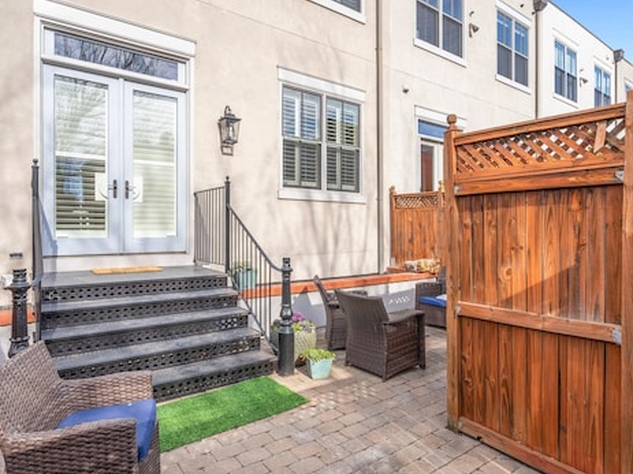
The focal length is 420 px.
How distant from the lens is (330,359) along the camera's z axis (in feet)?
15.2

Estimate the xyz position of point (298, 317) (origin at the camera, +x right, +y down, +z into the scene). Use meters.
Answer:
(-0.22, 1.00, 5.32)

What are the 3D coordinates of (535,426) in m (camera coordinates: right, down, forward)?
(1.53, 1.33, 2.98)

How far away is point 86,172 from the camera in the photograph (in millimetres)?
5258

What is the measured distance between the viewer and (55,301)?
4315 mm

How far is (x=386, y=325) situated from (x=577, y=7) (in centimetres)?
1406

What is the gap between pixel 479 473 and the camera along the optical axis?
9.52 feet

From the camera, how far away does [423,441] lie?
3305 mm

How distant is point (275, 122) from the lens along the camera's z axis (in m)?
6.73

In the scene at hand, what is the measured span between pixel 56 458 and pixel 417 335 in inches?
146

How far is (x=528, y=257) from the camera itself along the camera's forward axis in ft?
9.79

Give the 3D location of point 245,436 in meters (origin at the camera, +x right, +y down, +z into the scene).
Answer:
(-0.56, 1.58, 3.39)

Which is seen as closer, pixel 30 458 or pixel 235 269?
pixel 30 458

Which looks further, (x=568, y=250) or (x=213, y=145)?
(x=213, y=145)

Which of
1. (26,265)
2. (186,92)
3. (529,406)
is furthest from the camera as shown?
(186,92)

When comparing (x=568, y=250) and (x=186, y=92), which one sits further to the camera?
(x=186, y=92)

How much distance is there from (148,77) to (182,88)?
1.48 feet

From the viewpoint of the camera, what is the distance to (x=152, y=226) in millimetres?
5744

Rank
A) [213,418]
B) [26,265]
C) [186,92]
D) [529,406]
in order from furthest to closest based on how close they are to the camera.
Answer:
[186,92] → [26,265] → [213,418] → [529,406]

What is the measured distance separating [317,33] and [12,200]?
523cm

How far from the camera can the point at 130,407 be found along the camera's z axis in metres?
2.74

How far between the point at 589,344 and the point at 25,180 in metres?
5.62

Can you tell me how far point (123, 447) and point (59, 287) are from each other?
9.14ft
